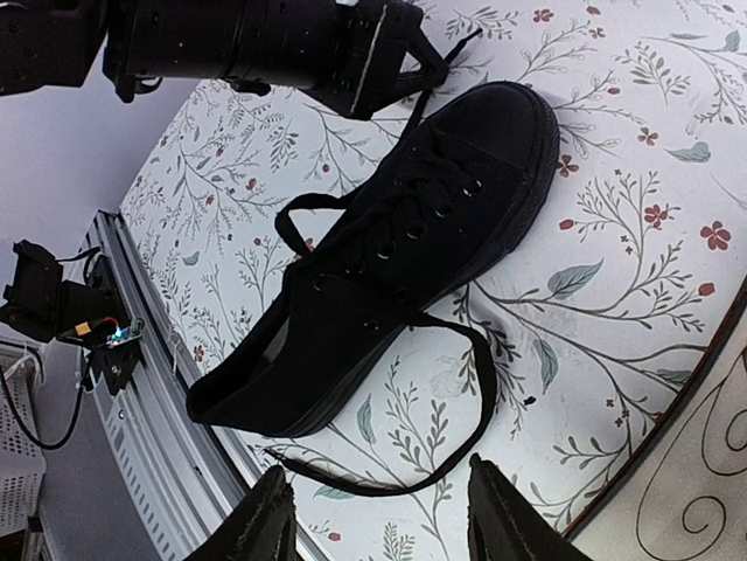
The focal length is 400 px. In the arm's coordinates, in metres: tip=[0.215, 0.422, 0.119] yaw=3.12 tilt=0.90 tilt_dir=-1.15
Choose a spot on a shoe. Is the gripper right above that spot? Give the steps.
Shoe: pixel (398, 246)
Going straight down, the gripper lands at: (482, 445)
Offset right in the picture ≈ -0.019 m
Offset up in the picture ≈ 0.093 m
Picture right, in the arm's axes = (cos(yaw), sin(yaw)) = (cos(3.12), sin(3.12)) = (-1.000, 0.022)
Picture up, in the arm's axes = (-sin(yaw), cos(yaw)) = (-0.022, -1.000)
Move = offset right × picture right + offset up × picture up = -0.019 × (-1.000, 0.022) + 0.093 × (-0.022, -1.000) = (0.017, -0.093) m
Goal = tip + move = (0.215, 0.422) + (0.017, -0.093) = (0.232, 0.329) m
Distance to move = √(0.017² + (-0.093)²) = 0.095 m
Lined up (within 0.02 m)? 0.095 ≥ 0.02, so no
